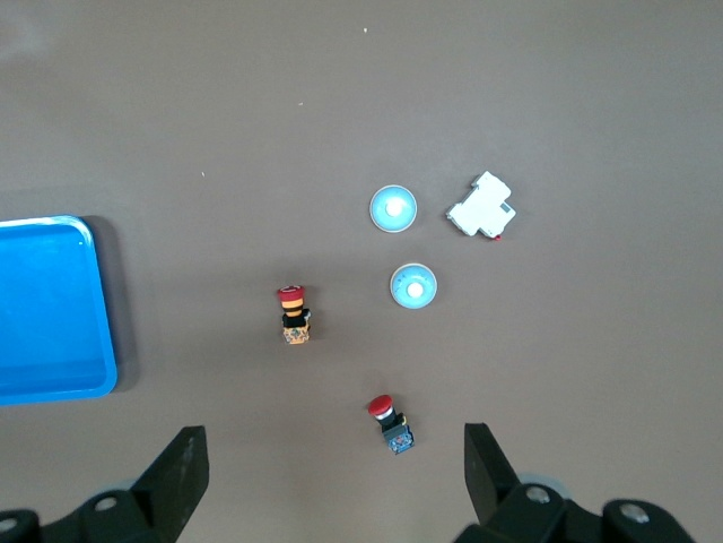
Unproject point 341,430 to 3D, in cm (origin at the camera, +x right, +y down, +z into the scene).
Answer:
(-3.3, 23.5, 65.4)

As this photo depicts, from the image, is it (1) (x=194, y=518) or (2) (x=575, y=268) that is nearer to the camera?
(2) (x=575, y=268)

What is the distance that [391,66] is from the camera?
0.581m

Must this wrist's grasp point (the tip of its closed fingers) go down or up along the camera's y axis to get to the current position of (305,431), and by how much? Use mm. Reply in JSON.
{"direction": "down", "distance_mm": 178}

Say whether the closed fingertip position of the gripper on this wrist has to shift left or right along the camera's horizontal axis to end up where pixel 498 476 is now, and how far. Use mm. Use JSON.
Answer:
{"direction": "right", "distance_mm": 47}

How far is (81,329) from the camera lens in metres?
0.646

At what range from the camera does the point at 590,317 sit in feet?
2.018

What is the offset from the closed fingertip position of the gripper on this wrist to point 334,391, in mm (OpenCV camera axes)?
(-32, 116, 482)

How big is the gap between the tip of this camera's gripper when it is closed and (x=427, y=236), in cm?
47.1

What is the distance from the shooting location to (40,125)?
2.001ft

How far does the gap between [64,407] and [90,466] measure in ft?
0.335

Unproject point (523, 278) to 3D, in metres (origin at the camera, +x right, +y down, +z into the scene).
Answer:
(0.224, 0.008, 0.612)

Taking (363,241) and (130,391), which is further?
(130,391)

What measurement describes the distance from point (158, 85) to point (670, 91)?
686mm

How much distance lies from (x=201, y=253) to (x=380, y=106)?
12.75 inches

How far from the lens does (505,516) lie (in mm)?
97

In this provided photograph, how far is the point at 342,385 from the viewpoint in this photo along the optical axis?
644 millimetres

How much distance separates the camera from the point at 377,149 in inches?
23.51

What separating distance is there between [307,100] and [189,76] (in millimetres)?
166

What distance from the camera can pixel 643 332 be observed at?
61.5 centimetres

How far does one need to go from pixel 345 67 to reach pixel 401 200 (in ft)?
0.645

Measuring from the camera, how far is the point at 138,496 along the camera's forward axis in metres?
0.112

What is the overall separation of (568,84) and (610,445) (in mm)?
516

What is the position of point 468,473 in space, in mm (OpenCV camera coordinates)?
(35, 66, 144)
